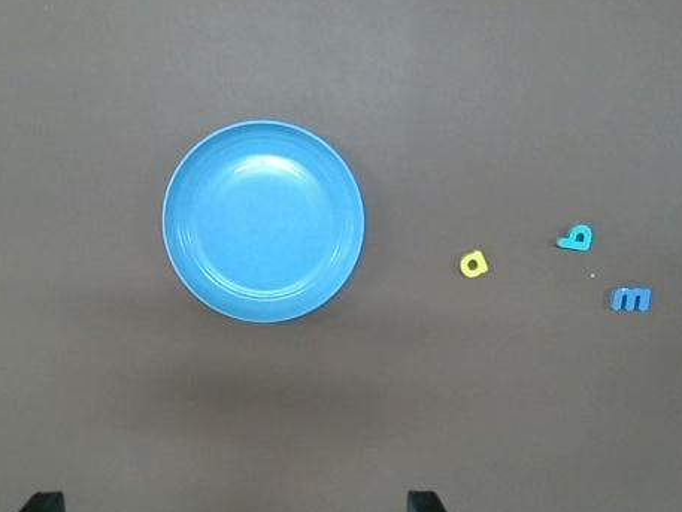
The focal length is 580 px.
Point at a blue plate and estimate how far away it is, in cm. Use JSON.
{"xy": [261, 200], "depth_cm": 58.1}
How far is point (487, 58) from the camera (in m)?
0.553
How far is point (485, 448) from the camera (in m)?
0.635
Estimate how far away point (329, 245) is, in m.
0.584
